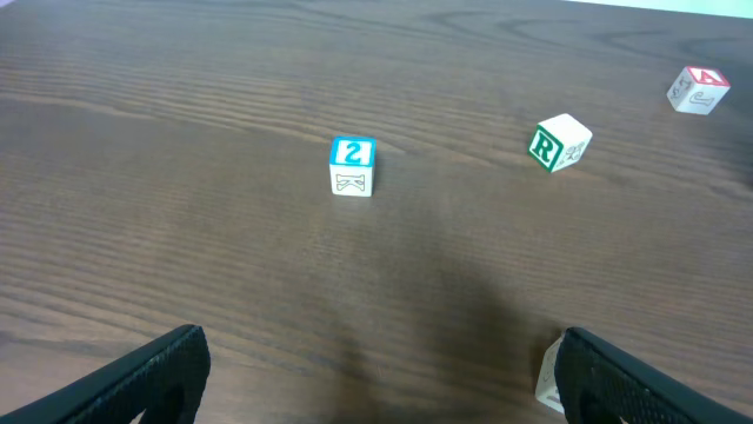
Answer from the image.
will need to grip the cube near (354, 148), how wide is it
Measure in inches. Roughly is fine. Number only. 1
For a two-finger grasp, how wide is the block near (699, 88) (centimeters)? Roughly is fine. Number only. 4
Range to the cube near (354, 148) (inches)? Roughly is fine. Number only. 10
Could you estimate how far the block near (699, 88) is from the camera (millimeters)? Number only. 337
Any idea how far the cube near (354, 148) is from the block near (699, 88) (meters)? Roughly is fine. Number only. 0.32
